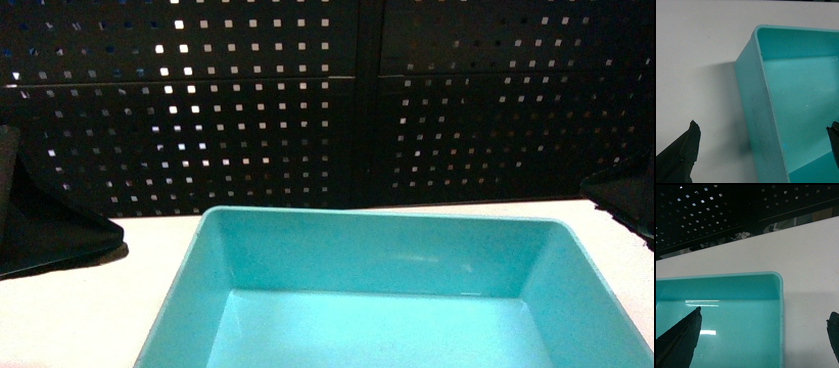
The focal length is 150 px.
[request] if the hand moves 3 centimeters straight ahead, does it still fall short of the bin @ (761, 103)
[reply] Yes
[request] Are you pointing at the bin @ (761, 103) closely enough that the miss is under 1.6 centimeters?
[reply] No
